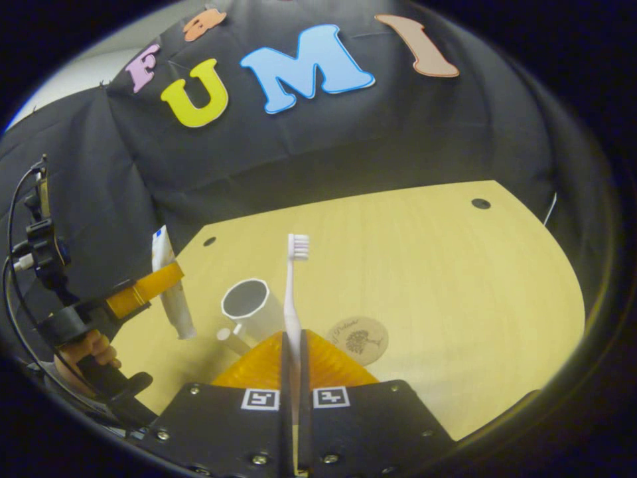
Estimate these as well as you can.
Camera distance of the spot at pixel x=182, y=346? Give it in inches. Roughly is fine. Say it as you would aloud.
Twelve inches.
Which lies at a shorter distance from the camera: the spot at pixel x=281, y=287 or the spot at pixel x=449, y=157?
The spot at pixel x=281, y=287.
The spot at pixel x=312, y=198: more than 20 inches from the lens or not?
Yes.
